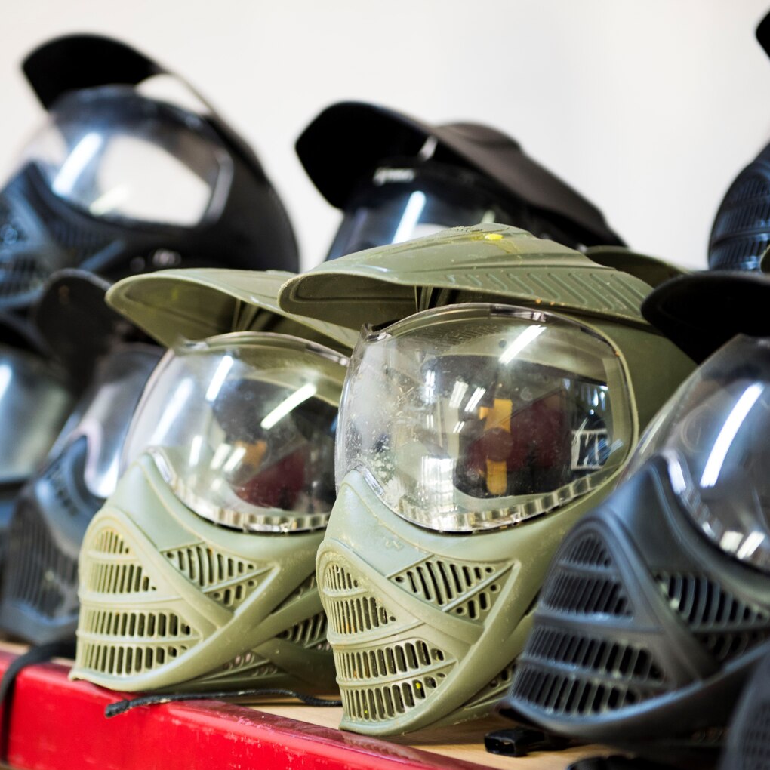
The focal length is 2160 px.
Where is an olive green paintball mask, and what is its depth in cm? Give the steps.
Position in the image: (465, 451)
Opposite edges: (388, 732), (528, 234)
Size in pixels = √((528 - 388)² + (732 - 234)²) = 517 px
True size ≈ 27.1 cm
Depth = focal length × true size / size in pixels = 2160 × 27.1 / 517 = 113.2 cm
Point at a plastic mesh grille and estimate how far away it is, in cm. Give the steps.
Position in the image: (584, 673)
Opposite edges: (515, 669), (664, 681)
Size in pixels = √((664 - 515)² + (681 - 669)²) = 149 px
True size ≈ 7.0 cm
Depth = focal length × true size / size in pixels = 2160 × 7.0 / 149 = 101.5 cm
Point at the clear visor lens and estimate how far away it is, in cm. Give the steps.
Position in the image: (485, 417)
Opposite edges: (343, 426), (626, 405)
Size in pixels = √((626 - 343)² + (426 - 405)²) = 284 px
True size ≈ 14.9 cm
Depth = focal length × true size / size in pixels = 2160 × 14.9 / 284 = 113.3 cm
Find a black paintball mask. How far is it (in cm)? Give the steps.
Position in the image: (71, 460)
Opposite edges: (32, 642), (107, 285)
Size in pixels = √((107 - 32)² + (642 - 285)²) = 365 px
True size ≈ 24.4 cm
Depth = focal length × true size / size in pixels = 2160 × 24.4 / 365 = 144.4 cm
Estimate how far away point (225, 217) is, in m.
1.620
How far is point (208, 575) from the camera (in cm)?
125.1
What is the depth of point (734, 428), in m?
1.002
